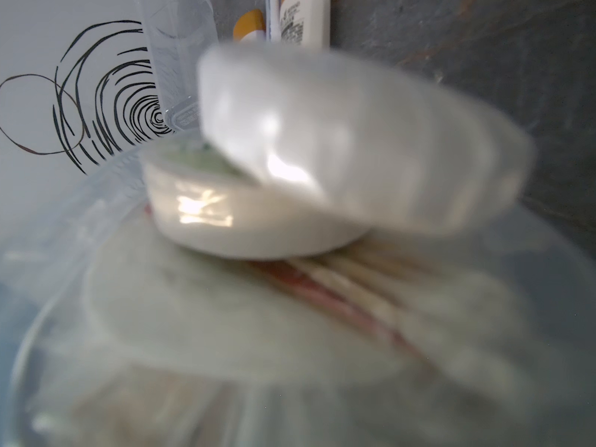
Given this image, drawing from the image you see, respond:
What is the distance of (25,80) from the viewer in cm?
37.4

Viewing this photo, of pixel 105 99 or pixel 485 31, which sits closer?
pixel 485 31

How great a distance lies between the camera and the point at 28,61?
0.369 meters

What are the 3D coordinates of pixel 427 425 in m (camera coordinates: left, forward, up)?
(-0.036, 0.074, -0.054)

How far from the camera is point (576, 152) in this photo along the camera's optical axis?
87mm

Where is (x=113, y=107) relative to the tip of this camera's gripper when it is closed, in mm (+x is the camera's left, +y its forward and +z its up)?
(350, 360, 258)

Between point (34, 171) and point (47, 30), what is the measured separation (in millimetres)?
221

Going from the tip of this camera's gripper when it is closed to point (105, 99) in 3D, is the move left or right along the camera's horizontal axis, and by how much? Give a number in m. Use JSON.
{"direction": "left", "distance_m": 0.357}

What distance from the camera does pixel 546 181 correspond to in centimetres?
9.3

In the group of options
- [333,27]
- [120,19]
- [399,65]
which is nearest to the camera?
[399,65]

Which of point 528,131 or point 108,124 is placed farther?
point 108,124

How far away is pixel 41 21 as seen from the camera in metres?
0.363

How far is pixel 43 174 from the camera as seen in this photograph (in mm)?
428

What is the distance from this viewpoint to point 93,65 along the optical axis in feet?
1.369

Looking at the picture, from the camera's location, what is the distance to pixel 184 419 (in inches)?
2.54

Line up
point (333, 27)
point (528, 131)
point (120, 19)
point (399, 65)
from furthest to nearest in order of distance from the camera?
point (120, 19)
point (333, 27)
point (399, 65)
point (528, 131)

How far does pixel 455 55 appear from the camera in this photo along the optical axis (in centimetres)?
11.0

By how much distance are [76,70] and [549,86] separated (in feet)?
1.979

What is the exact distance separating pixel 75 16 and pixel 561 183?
622mm

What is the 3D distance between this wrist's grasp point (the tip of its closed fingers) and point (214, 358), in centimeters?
2.6

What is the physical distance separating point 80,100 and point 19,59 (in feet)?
0.277

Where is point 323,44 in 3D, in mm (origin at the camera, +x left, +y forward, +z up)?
(-14, 145, 96)

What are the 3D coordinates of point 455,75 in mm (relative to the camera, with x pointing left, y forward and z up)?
(-66, 110, 58)

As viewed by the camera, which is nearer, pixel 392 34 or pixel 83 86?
pixel 392 34

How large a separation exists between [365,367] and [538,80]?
0.358 ft

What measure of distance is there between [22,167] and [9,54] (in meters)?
0.166
